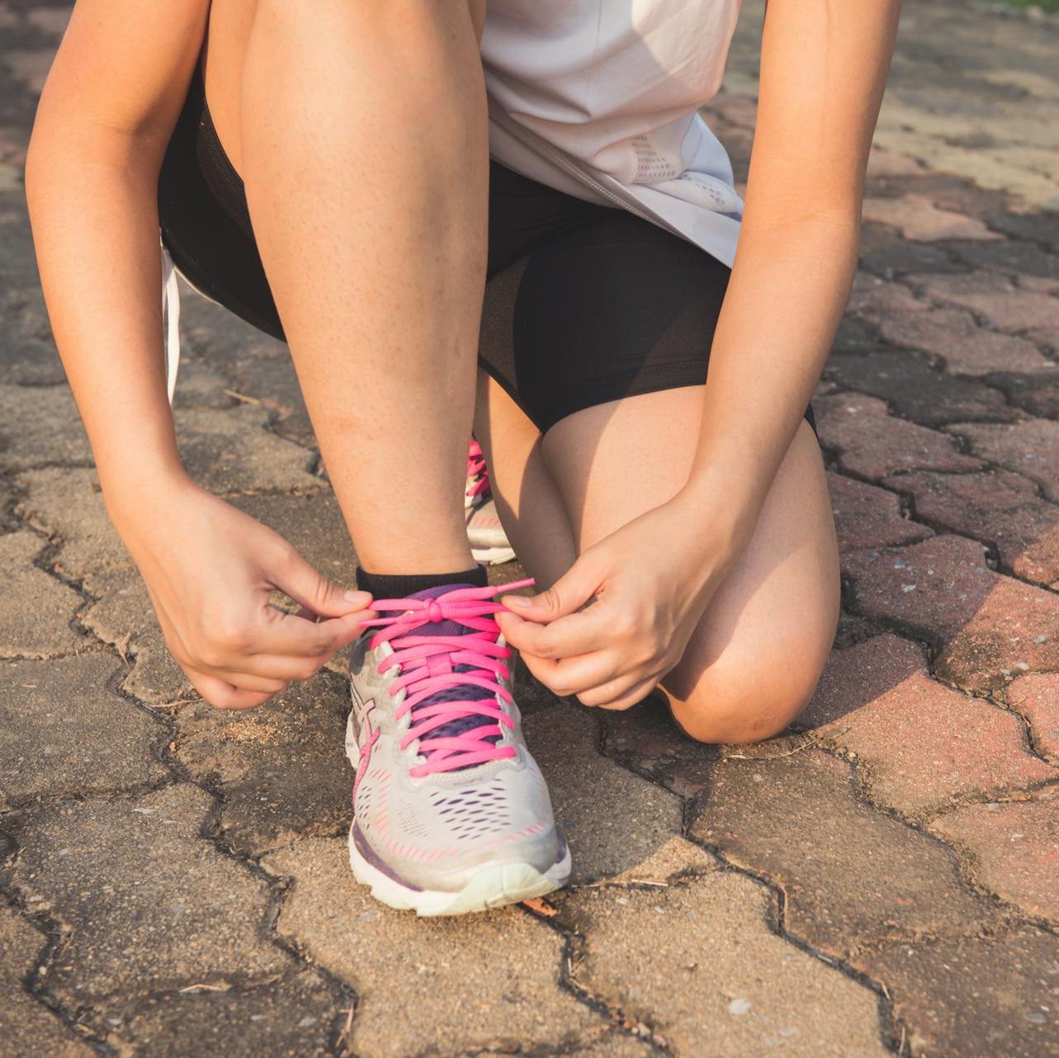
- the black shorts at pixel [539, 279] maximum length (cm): 40
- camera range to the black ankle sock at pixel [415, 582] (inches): 43
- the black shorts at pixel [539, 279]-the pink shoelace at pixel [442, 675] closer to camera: pink shoelace
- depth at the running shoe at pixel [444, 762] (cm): 106
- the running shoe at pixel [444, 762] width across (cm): 8
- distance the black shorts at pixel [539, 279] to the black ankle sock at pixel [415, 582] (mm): 272
